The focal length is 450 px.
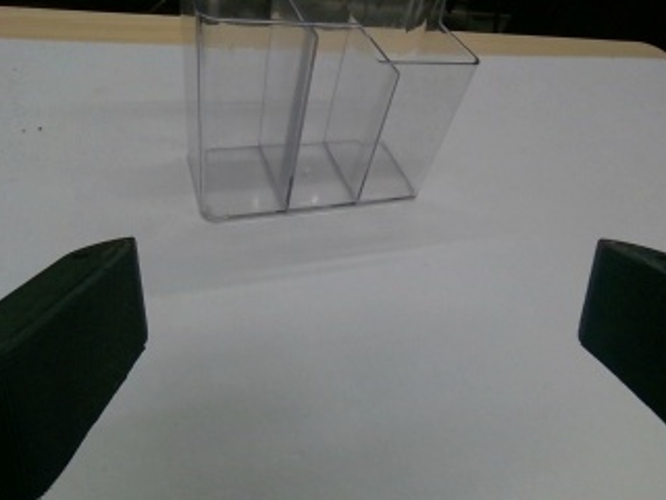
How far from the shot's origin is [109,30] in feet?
1.175

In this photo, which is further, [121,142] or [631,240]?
[631,240]

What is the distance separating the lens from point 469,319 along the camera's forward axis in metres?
0.214

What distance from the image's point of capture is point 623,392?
204mm

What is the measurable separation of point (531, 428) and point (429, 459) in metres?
0.049

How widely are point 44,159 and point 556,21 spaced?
4.072 ft

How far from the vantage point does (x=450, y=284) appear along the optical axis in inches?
8.92

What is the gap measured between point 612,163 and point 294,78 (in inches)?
10.66

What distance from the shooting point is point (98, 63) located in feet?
0.954

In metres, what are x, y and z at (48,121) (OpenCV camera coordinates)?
(-0.156, -0.070, 0.246)

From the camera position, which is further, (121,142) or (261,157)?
(121,142)

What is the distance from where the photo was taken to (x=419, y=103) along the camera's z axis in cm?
21.0

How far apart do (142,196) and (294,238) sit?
7.8 centimetres

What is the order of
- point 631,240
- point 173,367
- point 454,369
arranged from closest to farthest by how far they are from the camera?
point 173,367
point 454,369
point 631,240

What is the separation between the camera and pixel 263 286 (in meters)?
0.204

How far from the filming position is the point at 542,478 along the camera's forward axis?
17.1cm

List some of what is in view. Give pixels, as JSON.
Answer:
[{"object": "clear organizer", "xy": [309, 115]}]

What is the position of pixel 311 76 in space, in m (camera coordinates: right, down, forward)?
(-0.009, -0.070, 0.182)
